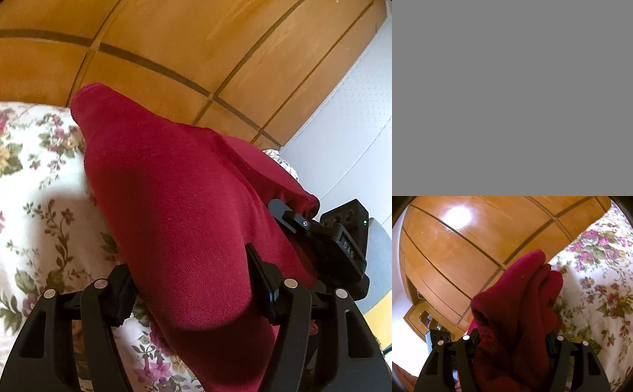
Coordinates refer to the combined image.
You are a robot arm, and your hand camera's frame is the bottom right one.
[request] Is it the point at 438,303 or the wooden wardrobe at 460,248 that's closer to the camera?
(a) the wooden wardrobe at 460,248
(b) the point at 438,303
[reply] (a) the wooden wardrobe at 460,248
[request] Is it the point at 566,279 or the point at 493,321 that's closer to the camera?
(a) the point at 493,321
(b) the point at 566,279
[reply] (a) the point at 493,321
[request] Is it the point at 509,260 or the point at 454,327 that's closer to the camera?
(a) the point at 454,327
(b) the point at 509,260
[reply] (b) the point at 509,260
